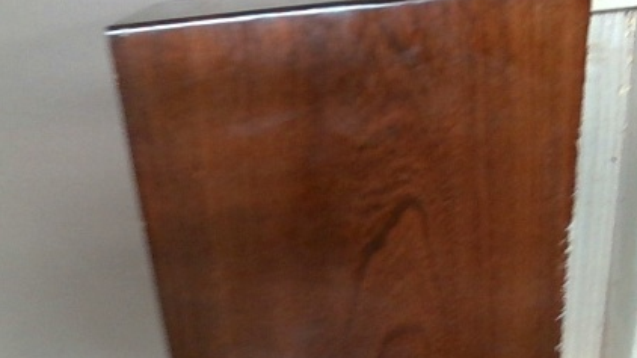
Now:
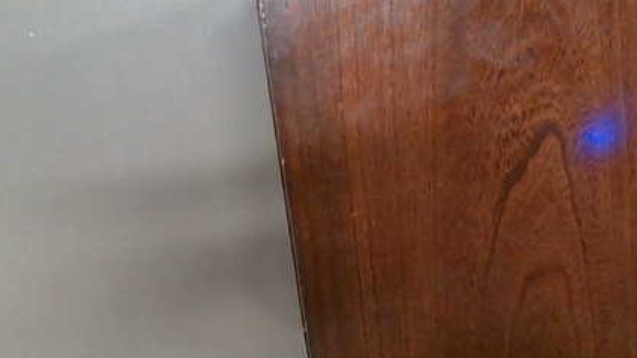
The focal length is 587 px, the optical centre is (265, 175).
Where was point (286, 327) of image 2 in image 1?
hidden
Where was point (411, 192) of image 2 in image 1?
[271, 257]
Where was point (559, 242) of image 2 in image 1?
[417, 306]
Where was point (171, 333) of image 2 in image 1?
[88, 331]
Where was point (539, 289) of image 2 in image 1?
[398, 347]
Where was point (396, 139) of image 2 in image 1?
[255, 207]
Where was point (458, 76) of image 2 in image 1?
[317, 150]
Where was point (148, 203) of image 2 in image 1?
[62, 210]
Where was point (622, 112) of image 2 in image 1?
[483, 189]
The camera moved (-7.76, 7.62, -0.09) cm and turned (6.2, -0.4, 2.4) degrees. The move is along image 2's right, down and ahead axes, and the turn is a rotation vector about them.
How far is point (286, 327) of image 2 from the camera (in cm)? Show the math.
Match in image 1: hidden, so can't triangulate
Depth ≈ 59.5 cm
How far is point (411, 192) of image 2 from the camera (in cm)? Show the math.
Match in image 1: (271, 257)
Lens distortion: small
Without the rotation = (271, 257) rotated by (-6.2, 0.4, -2.4) degrees = (280, 323)
Disparity in x = 280 − 411 = -131 px
Pixels from centre = 280 − 265 = 15 px
Depth = (focal length × move right − pixels from centre × move ahead) ÷ disparity = (587 × (-7.76) − 15 × (-0.09)) ÷ (-131) = (-4555.12 − (-1.35)) ÷ (-131) = -4553.77 ÷ (-131) = 34.8 cm
